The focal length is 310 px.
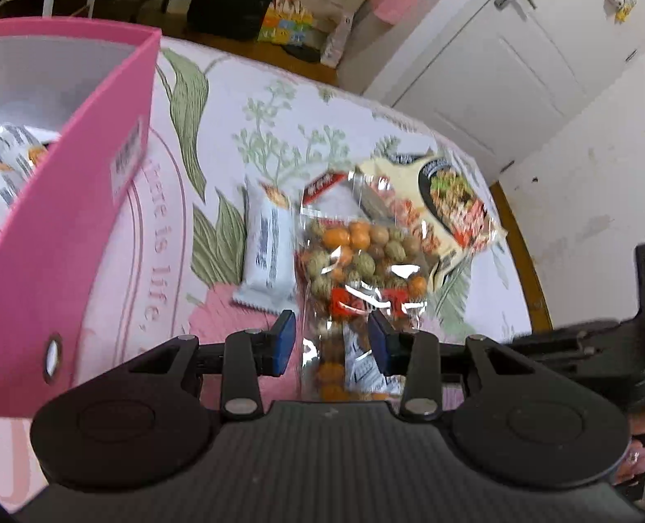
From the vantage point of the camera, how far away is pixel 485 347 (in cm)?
8.5

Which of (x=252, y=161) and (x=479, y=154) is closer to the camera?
(x=252, y=161)

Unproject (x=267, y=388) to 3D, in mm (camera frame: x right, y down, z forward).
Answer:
(-33, 76, 171)

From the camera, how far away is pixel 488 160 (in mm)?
1441

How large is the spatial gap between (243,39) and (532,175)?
167.8 cm

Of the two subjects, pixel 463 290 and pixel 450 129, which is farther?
pixel 450 129

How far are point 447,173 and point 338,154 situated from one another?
0.130 m

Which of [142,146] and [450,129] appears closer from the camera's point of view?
[142,146]

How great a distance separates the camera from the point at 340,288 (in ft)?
0.635

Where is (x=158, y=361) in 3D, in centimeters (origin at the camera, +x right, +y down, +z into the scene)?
(-5.0, 3.1, 8.1)

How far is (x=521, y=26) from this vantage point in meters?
0.749

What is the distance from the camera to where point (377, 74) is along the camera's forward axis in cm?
106.9

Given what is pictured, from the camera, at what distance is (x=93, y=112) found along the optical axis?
0.087m

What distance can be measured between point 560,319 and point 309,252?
1.508 metres

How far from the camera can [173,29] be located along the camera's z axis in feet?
3.210

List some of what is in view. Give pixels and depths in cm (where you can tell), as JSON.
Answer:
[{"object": "noodle pack", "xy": [453, 206], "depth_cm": 29.3}, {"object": "pink box", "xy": [79, 223], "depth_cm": 11.1}, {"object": "white snack bar", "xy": [268, 251], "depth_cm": 19.1}, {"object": "white packet", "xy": [17, 157]}, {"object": "floral cloth", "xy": [366, 116], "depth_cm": 39.3}]

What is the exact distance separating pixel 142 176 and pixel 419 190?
0.803 feet

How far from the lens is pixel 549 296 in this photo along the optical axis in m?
1.207
